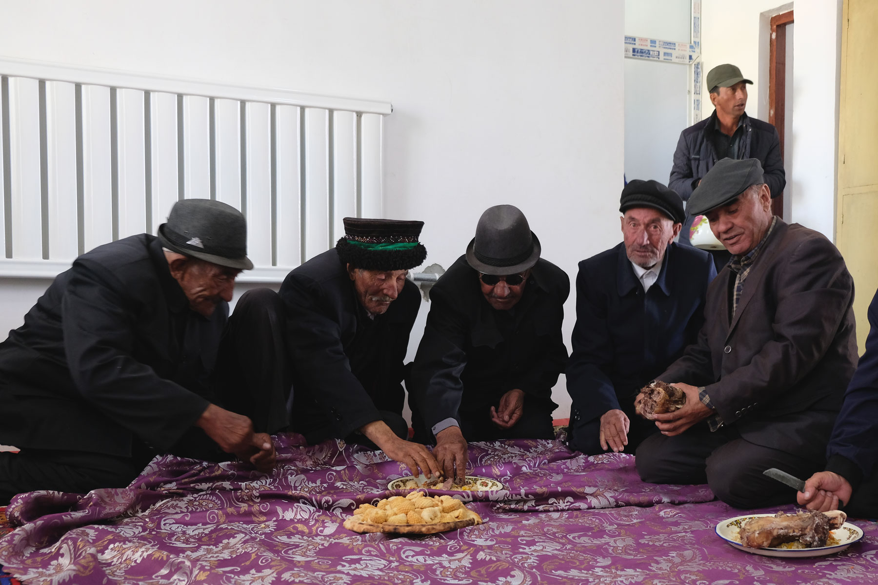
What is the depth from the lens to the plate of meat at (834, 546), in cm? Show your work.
Edge pixels: (716, 526), (856, 541)
True size parallel to the image plane ≈ 34.9 cm
Size in pixels = √((856 - 716)² + (541 - 526)²) = 141 px
Focal length ≈ 740 px
Distance = focal length · true size / size in pixels = 740 · 34.9 / 141 = 183.2 cm
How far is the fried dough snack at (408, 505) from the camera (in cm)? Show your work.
Edge pixels: (350, 519), (478, 515)
True size parallel to the image plane ≈ 36.5 cm
Size in pixels = √((478 - 350)² + (519 - 515)²) = 128 px
Distance = focal length · true size / size in pixels = 740 · 36.5 / 128 = 211.0 cm
